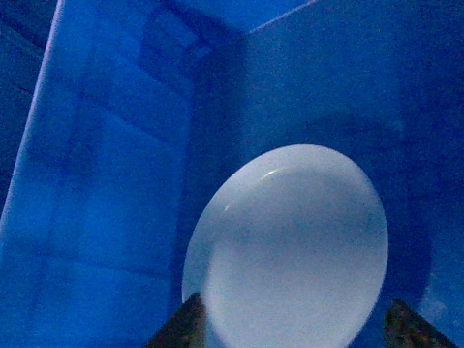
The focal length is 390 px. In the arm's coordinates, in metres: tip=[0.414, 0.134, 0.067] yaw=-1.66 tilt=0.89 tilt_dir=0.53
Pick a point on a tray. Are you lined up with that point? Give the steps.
Tray: at (285, 263)
Going straight down, the gripper lands at: (442, 292)
Gap right in the image ≈ -0.118 m
Gap up in the image ≈ 0.021 m
Image right, in the arm's axes = (cos(yaw), sin(yaw)) = (cos(-1.66), sin(-1.66)) = (-0.089, -0.996)
Image up, in the arm's axes = (-sin(yaw), cos(yaw)) = (0.996, -0.089)
Move = gap right × image right + gap up × image up = -0.118 × (-0.089, -0.996) + 0.021 × (0.996, -0.089) = (0.031, 0.116) m
New position = tip + move = (0.414, 0.134) + (0.031, 0.116) = (0.445, 0.250) m
Length of the move = √(0.031² + 0.116²) = 0.120 m
Lined up (within 0.02 m)? 0.120 ≥ 0.02, so no
